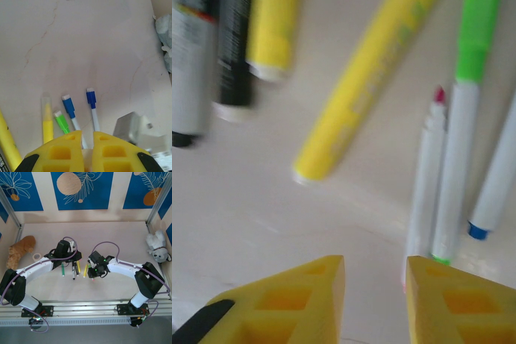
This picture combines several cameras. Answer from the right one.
Q: Before grasping, in my camera's picture, do I need to go up or down to point straight at the green-capped pen at pixel 459,172?
A: up
Q: What distance is the slanted yellow marker at pixel 361,87 from the robot's fingertips (cm)? Roughly is fine. Say it as you would aloud.
A: seven centimetres
Q: How far away does the green-capped pen at pixel 459,172 sit from the point where this was shot (cm)? Roughly is fine. Say it as you would aloud.
A: twelve centimetres
Q: How should the jaws travel relative to themselves to get to the uncapped pen at pixel 427,187 (cm)? Roughly is fine. Say it as you would aloud.
A: right: two centimetres, then up: one centimetre, then forward: four centimetres
